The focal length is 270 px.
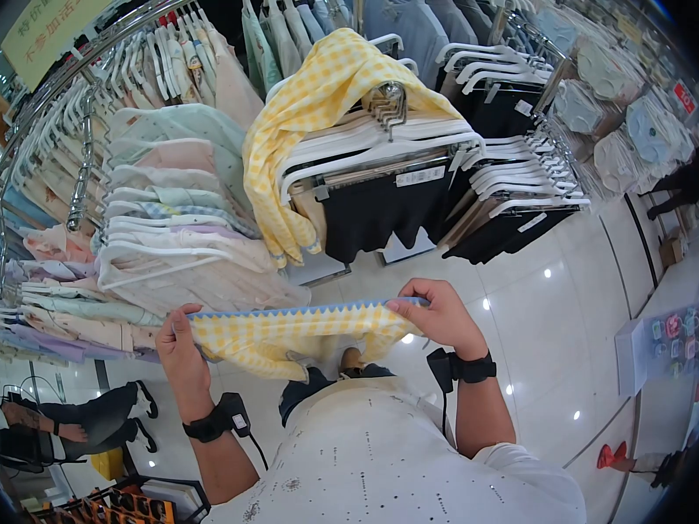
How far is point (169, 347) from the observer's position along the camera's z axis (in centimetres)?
27.6

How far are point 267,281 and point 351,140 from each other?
484mm

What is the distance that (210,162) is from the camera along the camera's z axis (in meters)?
0.539

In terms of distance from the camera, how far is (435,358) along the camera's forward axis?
0.360 metres

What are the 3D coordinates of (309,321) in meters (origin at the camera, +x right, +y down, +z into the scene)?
(-0.053, 0.079, 0.350)

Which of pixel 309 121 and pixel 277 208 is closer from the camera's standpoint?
pixel 309 121

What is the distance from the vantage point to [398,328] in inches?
15.00

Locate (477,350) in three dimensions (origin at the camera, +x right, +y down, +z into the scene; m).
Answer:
(0.176, 0.121, 0.326)

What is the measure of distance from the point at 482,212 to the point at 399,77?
0.424 meters

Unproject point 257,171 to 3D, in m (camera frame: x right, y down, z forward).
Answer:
(-0.129, -0.129, 0.351)

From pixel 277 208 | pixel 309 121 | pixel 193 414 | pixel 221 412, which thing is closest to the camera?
pixel 193 414

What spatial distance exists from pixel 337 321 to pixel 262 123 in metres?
0.304

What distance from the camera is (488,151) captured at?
1.627 feet

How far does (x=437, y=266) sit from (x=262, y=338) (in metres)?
1.212

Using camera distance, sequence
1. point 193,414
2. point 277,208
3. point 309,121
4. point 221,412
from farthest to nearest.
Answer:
1. point 277,208
2. point 309,121
3. point 221,412
4. point 193,414

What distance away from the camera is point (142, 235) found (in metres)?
0.362

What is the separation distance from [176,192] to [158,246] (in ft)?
0.400

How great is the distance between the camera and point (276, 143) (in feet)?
1.191

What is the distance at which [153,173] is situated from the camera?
430 mm

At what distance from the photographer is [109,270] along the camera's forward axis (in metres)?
0.377

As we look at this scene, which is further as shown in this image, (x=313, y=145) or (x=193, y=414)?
(x=313, y=145)

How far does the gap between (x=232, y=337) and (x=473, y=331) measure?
1.065ft
